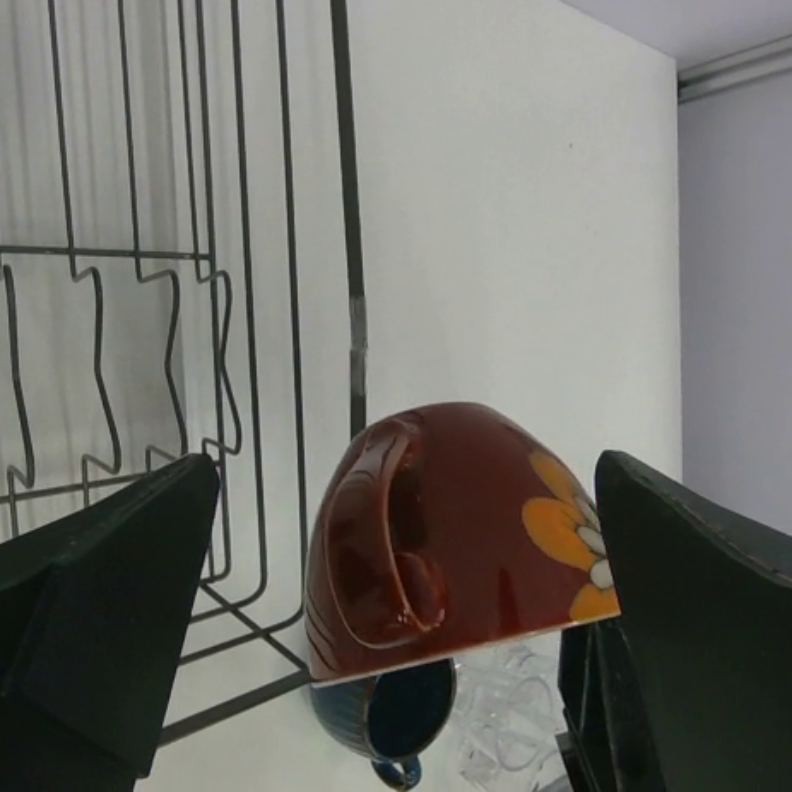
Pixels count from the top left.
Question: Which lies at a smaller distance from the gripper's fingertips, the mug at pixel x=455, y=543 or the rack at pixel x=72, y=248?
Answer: the mug

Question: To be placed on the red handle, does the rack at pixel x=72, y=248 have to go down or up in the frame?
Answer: down

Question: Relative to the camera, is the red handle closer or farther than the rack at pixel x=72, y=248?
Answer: closer

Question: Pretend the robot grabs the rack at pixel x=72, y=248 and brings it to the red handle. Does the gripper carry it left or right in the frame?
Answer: right

